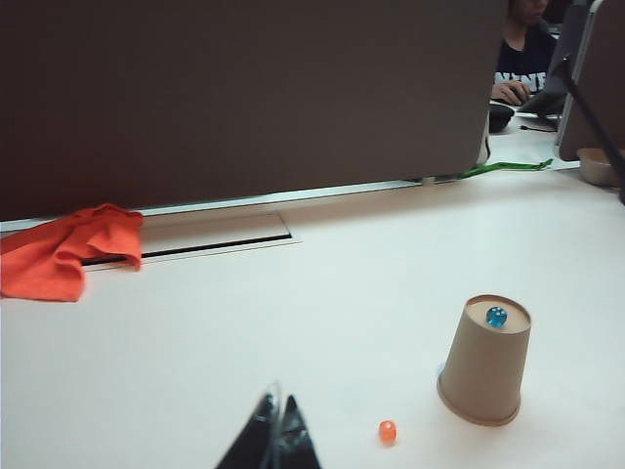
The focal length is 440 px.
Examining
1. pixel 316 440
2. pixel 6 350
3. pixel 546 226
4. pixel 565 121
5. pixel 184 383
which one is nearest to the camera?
pixel 316 440

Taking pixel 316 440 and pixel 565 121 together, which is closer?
pixel 316 440

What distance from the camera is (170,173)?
68.6cm

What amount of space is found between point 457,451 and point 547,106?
120.7cm

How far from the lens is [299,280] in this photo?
0.569m

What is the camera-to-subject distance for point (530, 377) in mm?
431

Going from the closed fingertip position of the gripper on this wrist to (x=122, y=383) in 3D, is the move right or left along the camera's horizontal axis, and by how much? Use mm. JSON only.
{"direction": "left", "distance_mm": 175}

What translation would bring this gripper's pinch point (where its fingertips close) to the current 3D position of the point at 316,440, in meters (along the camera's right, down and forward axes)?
(0.006, 0.129, 0.269)

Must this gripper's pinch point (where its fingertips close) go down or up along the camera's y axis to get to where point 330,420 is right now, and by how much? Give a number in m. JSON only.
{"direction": "down", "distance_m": 0.121}

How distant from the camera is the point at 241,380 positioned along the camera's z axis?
419mm

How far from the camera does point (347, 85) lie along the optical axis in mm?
706

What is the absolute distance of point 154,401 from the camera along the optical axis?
0.396m

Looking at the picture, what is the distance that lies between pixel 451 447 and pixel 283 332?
0.199 meters

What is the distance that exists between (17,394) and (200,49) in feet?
1.524

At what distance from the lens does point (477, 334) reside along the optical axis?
0.358 m

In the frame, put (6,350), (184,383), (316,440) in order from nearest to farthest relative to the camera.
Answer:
(316,440) → (184,383) → (6,350)

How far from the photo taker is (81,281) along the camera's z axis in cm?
54.7

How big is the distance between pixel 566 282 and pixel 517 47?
1613mm

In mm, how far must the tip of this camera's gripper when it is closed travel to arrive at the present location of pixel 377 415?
320

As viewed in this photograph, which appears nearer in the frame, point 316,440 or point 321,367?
point 316,440

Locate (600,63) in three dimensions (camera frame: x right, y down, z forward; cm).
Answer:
(53.9, -33.4, 85.8)

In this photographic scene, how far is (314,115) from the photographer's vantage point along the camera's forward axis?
0.713m

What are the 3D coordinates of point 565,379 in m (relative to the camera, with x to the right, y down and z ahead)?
(0.236, 0.138, 0.429)

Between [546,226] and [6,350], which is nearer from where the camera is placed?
[6,350]

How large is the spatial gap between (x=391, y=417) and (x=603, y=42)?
2.750 feet

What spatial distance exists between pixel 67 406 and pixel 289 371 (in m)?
0.196

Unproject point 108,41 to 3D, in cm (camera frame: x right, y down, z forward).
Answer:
(-27.2, -25.0, 57.2)
